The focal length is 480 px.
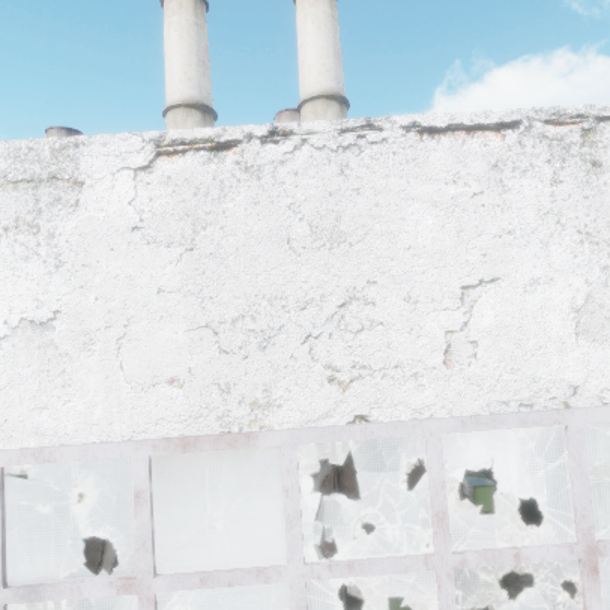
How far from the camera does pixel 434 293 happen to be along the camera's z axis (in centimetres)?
431

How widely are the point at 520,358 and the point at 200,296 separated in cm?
295

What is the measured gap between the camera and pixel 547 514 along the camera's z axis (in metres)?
12.7

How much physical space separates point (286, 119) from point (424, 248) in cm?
7486

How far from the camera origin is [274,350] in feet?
14.3

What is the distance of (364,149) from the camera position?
4.45 m

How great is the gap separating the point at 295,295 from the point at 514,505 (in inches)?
579

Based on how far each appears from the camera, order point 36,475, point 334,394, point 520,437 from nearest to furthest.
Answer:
point 334,394 → point 36,475 → point 520,437

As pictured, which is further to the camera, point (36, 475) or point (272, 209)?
point (36, 475)

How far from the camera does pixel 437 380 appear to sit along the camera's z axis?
424cm

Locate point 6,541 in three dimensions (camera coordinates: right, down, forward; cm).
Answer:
(-264, 211, 444)

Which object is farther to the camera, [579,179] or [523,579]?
[523,579]

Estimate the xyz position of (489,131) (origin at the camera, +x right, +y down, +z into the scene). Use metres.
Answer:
(1.73, -1.62, 4.40)

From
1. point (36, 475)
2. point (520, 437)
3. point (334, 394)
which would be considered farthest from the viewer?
point (520, 437)

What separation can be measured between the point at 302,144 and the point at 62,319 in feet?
8.84

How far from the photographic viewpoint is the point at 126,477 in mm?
12178

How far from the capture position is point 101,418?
4.38 metres

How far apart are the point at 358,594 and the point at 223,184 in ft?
31.7

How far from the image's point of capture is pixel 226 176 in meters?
4.50

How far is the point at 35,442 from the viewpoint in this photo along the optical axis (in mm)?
4391

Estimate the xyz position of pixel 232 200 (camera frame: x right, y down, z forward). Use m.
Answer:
(-0.65, -0.96, 4.48)

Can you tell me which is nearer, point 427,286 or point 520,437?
point 427,286

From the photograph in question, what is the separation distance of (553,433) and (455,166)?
10.9 meters
